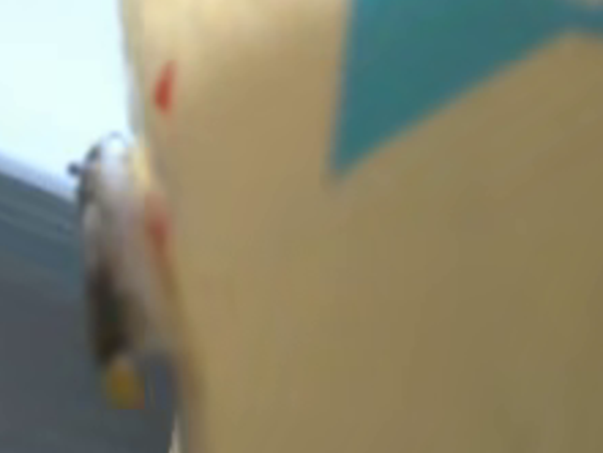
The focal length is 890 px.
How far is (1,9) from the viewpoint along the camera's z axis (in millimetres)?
642

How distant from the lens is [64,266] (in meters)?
0.426

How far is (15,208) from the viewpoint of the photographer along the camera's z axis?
1.387 ft

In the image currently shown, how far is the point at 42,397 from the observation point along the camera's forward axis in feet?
1.529
